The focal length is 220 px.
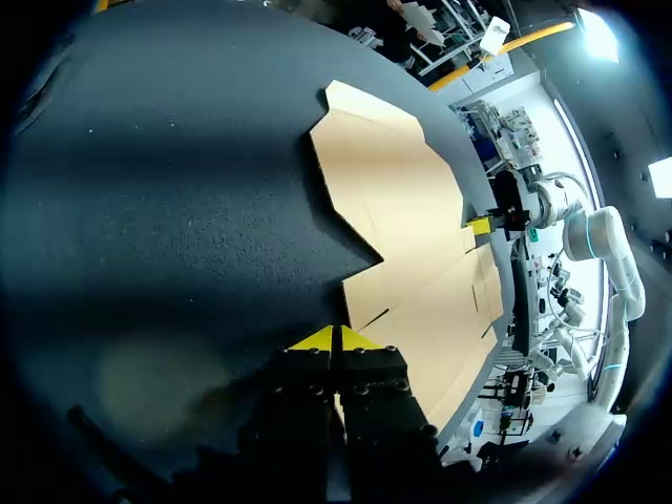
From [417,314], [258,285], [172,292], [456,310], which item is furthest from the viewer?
[456,310]

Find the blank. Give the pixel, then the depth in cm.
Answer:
(411, 231), 20.0 cm

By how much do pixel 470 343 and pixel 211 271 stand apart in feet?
1.025

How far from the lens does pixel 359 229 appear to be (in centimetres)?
15.7

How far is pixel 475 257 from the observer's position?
0.305m

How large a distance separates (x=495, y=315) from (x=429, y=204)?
0.250 m

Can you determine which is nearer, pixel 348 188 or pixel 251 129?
pixel 251 129

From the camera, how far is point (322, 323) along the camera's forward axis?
0.412 feet

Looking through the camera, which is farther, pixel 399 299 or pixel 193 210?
pixel 399 299

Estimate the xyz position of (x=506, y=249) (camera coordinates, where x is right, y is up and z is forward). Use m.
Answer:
(0.541, -0.010, 0.561)

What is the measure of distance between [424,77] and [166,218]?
396.1cm

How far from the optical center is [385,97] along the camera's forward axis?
0.261 meters

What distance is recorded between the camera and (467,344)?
0.782 ft

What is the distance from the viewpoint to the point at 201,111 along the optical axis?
103mm

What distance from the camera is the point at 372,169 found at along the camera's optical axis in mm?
185

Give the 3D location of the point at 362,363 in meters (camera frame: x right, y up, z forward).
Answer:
(0.009, -0.043, 0.073)

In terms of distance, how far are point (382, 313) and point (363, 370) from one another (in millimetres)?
89

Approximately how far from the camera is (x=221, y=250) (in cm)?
10.0
